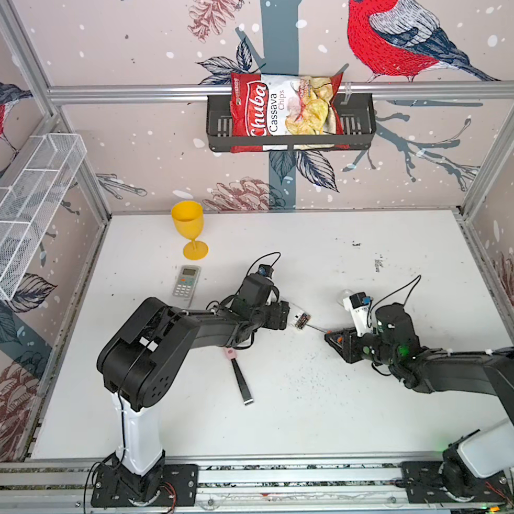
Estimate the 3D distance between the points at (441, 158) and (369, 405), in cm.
74.6
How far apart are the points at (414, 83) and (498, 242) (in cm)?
53.4
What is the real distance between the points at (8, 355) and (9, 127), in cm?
50.0
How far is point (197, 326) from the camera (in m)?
0.547
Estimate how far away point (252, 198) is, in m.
1.244
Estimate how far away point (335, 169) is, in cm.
117.4
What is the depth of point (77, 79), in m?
0.937
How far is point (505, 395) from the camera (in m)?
0.480
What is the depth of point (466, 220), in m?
1.273
